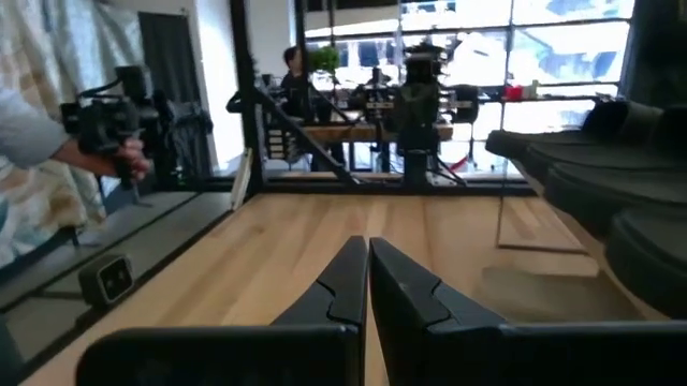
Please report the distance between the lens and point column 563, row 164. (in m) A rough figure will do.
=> 0.25 m
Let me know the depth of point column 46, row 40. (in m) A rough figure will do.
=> 1.94 m
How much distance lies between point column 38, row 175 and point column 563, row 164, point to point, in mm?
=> 2394 mm
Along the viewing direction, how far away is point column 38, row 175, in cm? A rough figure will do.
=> 184 cm
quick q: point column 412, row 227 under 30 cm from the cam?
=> no
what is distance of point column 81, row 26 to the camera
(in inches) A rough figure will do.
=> 85 in
